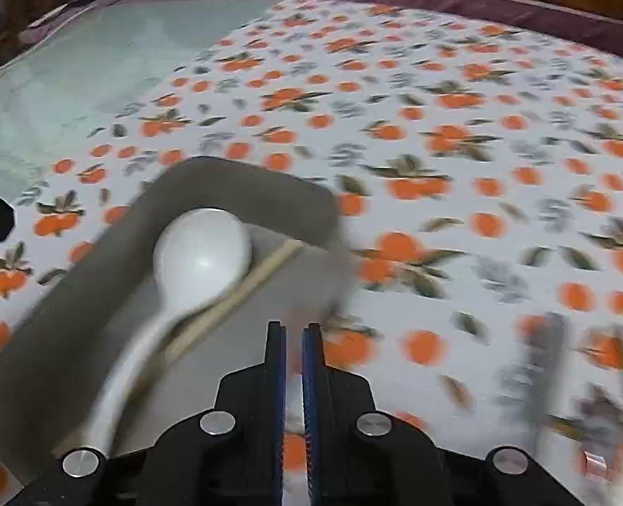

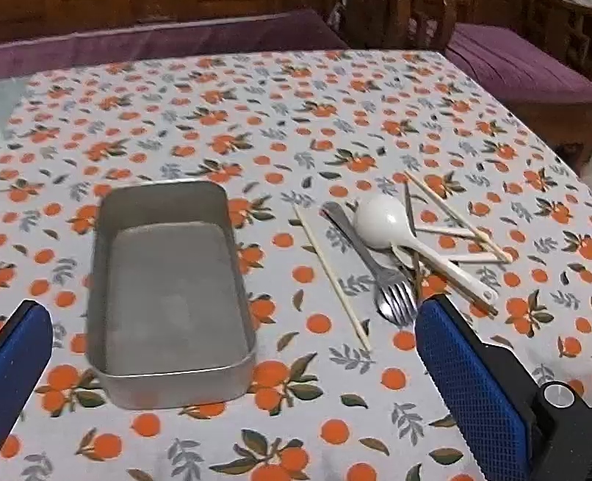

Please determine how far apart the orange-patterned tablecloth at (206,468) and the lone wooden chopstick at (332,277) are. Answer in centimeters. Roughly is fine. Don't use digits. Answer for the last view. Twenty-one centimetres.
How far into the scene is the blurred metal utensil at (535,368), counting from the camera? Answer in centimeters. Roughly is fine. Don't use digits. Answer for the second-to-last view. Twenty-one centimetres.
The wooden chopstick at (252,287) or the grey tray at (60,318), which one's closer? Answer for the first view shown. The grey tray.
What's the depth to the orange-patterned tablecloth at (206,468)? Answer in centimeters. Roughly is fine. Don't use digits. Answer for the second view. Twenty-nine centimetres.
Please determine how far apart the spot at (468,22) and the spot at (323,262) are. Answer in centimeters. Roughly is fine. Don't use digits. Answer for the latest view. One hundred forty-eight centimetres.
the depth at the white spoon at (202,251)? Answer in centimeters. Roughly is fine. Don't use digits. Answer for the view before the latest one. Twenty-five centimetres.
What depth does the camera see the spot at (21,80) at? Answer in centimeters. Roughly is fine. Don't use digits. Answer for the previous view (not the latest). Fifty-eight centimetres.
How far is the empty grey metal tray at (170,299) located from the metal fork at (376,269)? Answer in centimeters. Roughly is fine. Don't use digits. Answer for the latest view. Nineteen centimetres.
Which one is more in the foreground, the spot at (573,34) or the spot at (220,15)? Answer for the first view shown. The spot at (220,15).
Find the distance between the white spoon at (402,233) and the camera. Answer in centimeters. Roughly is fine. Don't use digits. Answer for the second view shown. Forty-three centimetres.
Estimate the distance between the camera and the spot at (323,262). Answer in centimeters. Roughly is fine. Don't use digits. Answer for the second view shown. Forty-four centimetres.
